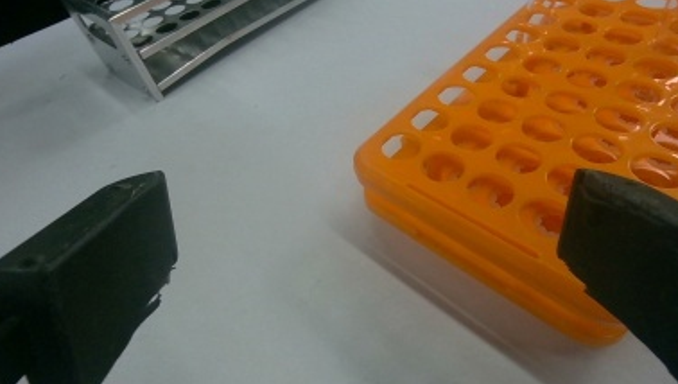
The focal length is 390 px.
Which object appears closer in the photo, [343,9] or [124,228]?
[124,228]

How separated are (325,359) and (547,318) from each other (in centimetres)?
9.2

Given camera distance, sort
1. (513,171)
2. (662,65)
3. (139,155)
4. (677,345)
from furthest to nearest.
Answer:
1. (139,155)
2. (662,65)
3. (513,171)
4. (677,345)

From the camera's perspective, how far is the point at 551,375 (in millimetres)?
152

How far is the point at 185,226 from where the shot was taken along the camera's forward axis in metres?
0.232

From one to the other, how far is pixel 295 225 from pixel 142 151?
0.145 meters

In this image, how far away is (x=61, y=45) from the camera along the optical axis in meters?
0.432

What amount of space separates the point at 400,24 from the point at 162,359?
1.042 ft

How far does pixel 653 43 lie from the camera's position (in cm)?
19.9

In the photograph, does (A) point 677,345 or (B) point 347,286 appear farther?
(B) point 347,286

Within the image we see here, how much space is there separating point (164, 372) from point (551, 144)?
19.8 cm

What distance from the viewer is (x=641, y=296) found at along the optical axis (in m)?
0.068

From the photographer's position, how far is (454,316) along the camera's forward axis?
173 millimetres

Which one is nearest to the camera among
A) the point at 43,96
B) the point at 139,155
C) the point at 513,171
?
the point at 513,171

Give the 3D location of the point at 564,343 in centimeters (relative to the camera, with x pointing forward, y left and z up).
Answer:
(15.9, -9.2, -6.2)

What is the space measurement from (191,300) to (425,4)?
1.077ft

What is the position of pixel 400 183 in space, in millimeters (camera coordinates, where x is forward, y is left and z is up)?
(165, -26, 3)

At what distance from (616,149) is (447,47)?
18.5cm

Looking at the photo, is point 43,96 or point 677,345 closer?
point 677,345

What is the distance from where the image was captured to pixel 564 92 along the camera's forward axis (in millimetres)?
186

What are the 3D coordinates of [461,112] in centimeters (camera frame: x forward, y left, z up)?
(18.7, -5.9, 3.8)

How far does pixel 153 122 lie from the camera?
308mm

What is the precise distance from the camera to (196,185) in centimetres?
25.4
